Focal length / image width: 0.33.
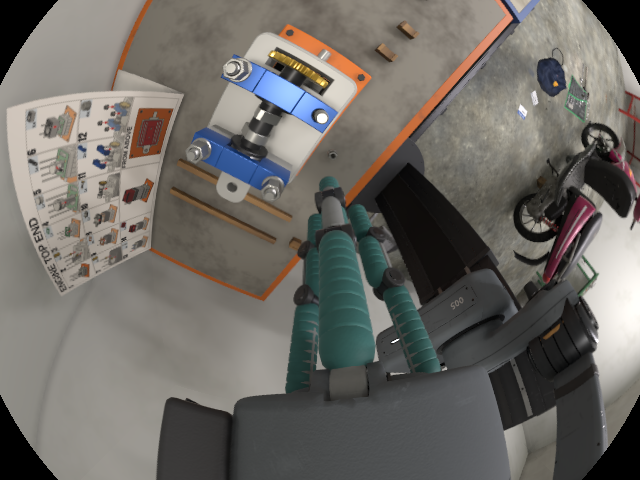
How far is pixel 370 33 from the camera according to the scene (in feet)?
0.71

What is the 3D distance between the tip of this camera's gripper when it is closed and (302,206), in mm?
256

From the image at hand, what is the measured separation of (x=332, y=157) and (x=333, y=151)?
0.038ft

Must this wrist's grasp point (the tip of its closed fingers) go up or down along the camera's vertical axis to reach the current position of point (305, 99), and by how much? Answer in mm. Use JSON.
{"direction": "up", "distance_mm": 67}

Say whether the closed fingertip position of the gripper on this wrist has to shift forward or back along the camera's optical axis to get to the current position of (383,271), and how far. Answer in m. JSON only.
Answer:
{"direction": "back", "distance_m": 0.050}

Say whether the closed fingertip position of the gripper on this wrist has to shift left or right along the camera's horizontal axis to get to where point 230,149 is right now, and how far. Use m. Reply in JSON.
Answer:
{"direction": "left", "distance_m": 0.076}

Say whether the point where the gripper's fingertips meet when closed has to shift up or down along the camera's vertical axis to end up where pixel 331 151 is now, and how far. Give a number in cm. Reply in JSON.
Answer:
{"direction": "up", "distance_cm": 13.0}

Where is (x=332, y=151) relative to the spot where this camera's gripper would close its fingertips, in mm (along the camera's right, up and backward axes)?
(9, 130, -170)

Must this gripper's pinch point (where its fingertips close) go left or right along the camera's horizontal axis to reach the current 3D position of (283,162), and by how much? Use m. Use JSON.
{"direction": "left", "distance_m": 0.044}

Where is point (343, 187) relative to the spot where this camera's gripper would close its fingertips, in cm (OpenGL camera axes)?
(3.2, 7.8, -22.4)

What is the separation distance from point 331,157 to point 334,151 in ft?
0.04

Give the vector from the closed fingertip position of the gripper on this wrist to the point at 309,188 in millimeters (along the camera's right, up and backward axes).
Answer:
(-33, 76, -222)

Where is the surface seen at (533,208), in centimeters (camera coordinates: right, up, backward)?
(168.4, 24.8, -107.4)

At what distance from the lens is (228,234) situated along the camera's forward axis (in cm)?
45.7

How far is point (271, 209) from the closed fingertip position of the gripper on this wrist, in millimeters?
260

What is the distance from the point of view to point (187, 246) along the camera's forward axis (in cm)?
47.4

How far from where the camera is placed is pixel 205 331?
60.5cm

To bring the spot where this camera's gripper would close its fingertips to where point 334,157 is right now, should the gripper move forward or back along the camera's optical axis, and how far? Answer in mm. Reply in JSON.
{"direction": "forward", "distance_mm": 174}

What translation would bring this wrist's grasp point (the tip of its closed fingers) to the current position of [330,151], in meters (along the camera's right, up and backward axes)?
(0.005, 0.131, -0.173)
